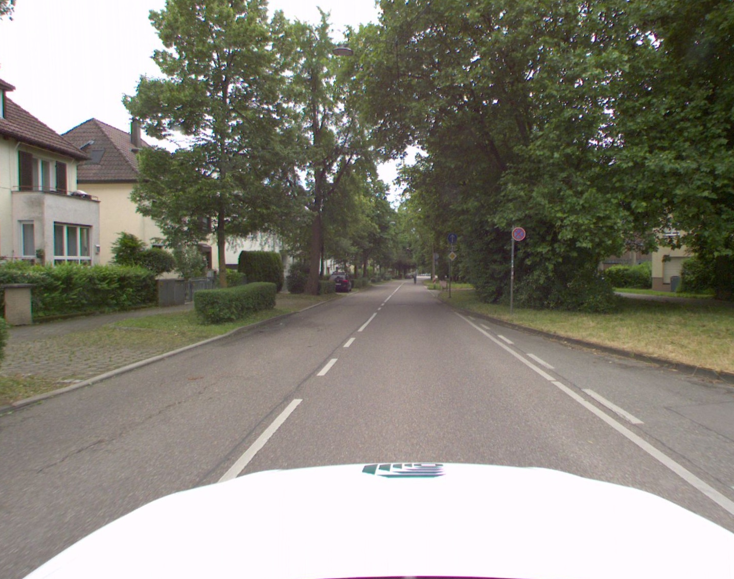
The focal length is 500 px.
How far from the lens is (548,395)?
6.12 m

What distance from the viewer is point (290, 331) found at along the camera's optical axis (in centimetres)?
1421

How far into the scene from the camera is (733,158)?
12.5 meters

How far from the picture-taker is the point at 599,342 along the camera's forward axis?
10033mm

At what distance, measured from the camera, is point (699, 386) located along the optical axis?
6493 millimetres

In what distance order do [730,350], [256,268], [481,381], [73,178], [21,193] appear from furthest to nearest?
[256,268]
[73,178]
[21,193]
[730,350]
[481,381]

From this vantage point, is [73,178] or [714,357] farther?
[73,178]

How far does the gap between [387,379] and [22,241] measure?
19.4 meters

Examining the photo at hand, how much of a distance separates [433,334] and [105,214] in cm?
2358

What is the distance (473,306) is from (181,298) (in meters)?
13.0

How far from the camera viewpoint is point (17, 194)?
20.2 m

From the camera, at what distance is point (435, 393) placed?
21.2 ft

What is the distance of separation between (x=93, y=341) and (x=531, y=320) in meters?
11.5

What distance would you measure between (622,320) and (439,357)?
702cm

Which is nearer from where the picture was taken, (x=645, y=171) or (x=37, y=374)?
(x=37, y=374)

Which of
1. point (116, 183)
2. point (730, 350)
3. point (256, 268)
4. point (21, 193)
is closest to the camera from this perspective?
point (730, 350)

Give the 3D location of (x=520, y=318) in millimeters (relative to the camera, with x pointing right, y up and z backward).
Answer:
(4754, -888, -15005)

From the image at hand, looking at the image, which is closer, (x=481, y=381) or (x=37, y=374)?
(x=481, y=381)

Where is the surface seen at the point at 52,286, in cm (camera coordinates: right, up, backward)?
(-925, 10, -1529)

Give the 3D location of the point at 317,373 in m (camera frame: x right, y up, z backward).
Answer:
(-0.77, -1.32, -8.07)

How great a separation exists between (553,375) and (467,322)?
8.63 m

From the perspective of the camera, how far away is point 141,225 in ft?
94.5

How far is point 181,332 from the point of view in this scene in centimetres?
1338
